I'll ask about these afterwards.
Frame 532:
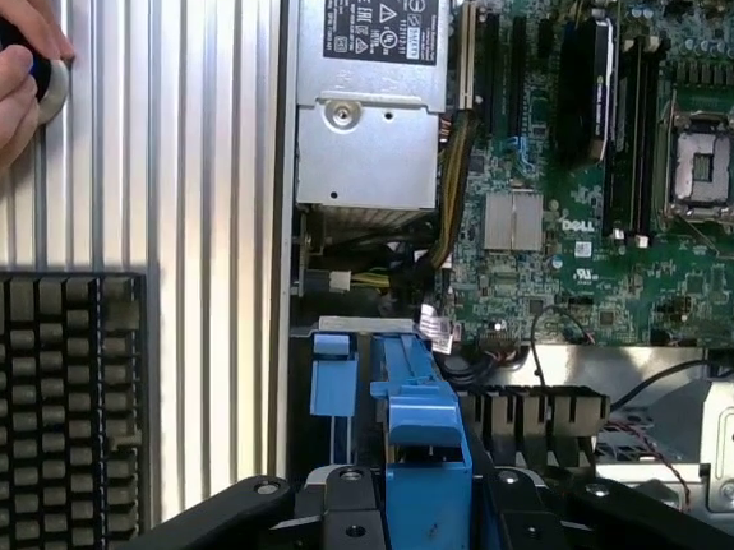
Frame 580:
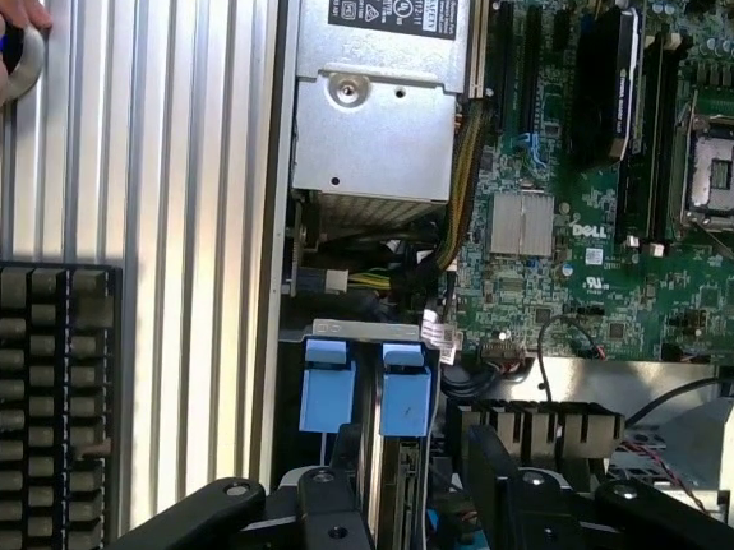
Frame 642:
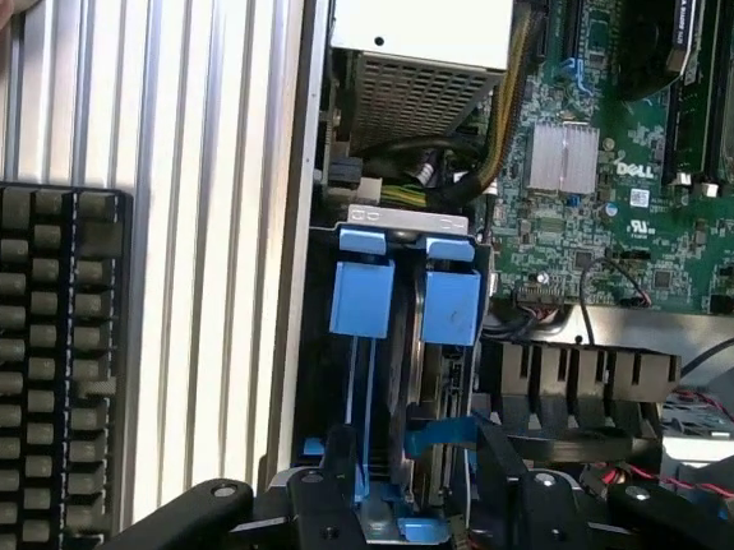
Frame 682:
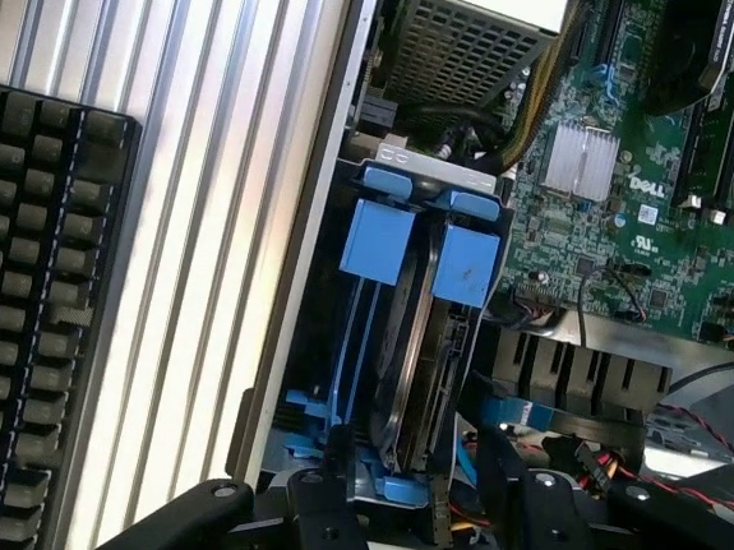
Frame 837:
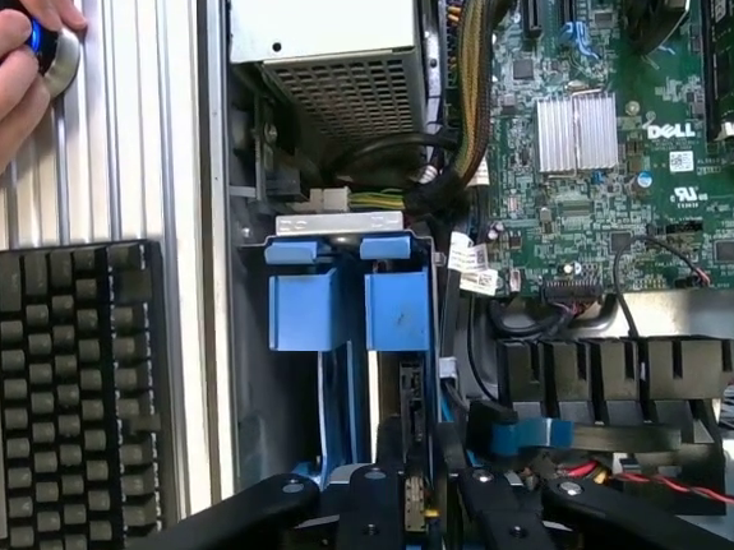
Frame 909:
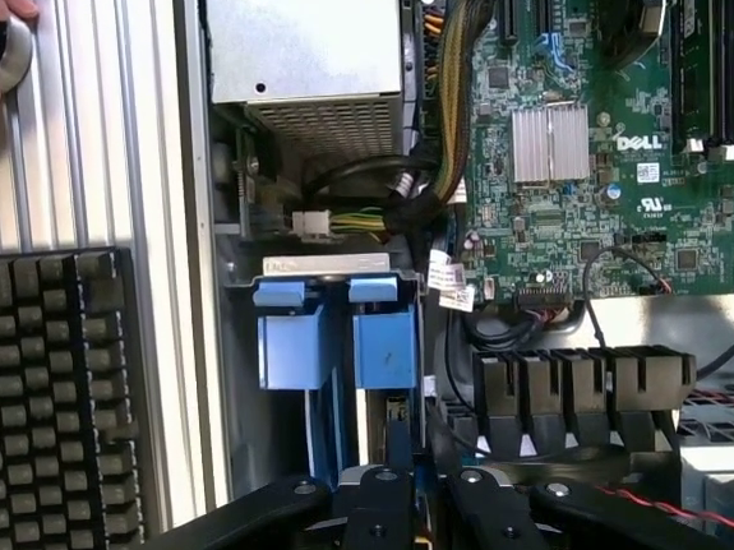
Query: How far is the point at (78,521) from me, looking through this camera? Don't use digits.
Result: thirty-two centimetres
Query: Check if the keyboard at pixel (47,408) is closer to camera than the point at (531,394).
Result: nope
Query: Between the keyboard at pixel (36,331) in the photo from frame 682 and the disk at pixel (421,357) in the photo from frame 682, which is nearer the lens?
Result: the disk
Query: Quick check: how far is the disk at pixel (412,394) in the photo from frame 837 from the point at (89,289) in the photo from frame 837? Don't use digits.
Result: twenty-five centimetres
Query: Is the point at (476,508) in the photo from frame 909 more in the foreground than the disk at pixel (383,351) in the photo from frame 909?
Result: yep
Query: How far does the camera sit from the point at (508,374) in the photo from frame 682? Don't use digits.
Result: twenty-five centimetres
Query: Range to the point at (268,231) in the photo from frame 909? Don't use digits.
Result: twenty centimetres
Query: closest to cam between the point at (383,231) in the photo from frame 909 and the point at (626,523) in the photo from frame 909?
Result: the point at (626,523) in the photo from frame 909
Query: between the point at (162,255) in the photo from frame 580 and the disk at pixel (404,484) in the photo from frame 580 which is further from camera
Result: the point at (162,255) in the photo from frame 580
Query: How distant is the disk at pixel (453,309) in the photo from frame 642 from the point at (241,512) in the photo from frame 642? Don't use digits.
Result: eleven centimetres
